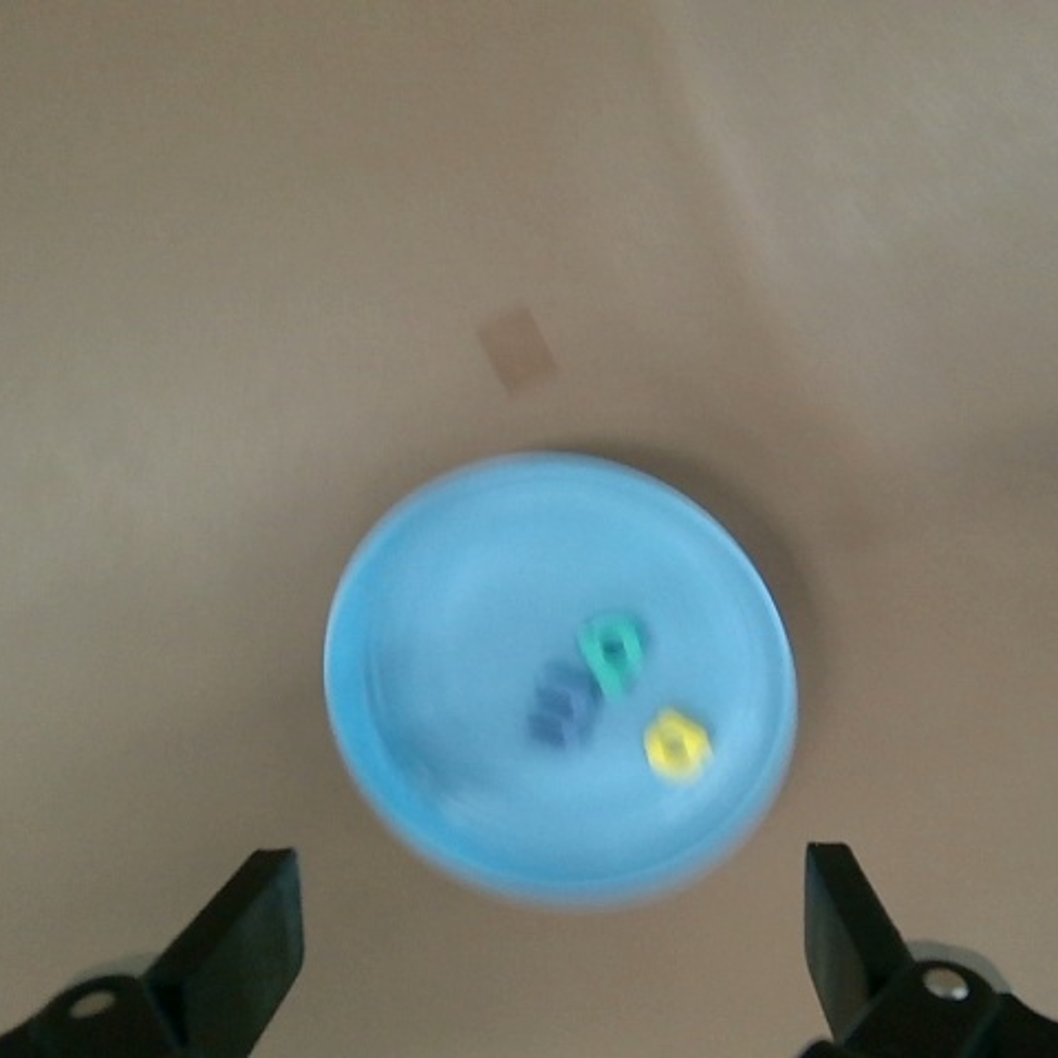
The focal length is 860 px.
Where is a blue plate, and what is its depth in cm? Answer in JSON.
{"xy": [563, 671], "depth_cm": 37.1}
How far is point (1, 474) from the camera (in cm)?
38.1
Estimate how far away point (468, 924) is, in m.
0.416
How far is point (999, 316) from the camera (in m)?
0.323
